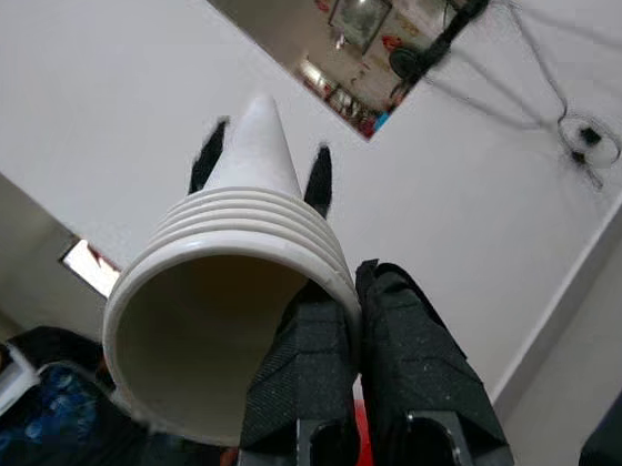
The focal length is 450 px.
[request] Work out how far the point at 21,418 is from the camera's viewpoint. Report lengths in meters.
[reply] Approximately 0.928 m.
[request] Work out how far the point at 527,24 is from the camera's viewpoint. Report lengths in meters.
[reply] Approximately 1.415 m.
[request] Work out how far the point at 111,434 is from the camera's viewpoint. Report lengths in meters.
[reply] Approximately 0.963 m.
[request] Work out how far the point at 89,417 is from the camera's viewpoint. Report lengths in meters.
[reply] Approximately 0.957 m.
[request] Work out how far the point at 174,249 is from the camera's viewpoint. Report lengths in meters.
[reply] Approximately 0.077 m.
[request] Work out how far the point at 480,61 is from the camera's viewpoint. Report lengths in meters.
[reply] Approximately 1.376 m.
